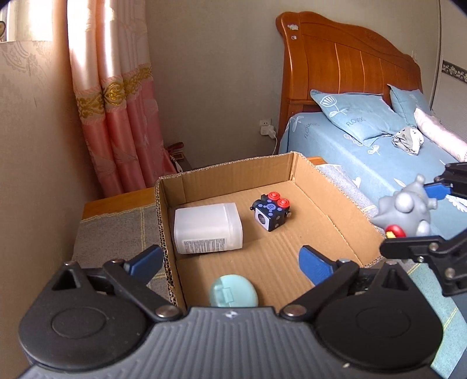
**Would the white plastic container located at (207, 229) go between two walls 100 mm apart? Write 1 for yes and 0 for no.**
1

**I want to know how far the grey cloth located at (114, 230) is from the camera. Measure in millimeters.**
320

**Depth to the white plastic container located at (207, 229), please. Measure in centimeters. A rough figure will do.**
26

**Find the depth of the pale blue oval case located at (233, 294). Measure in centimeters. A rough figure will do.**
22

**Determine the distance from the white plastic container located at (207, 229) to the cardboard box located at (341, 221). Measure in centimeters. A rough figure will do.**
20

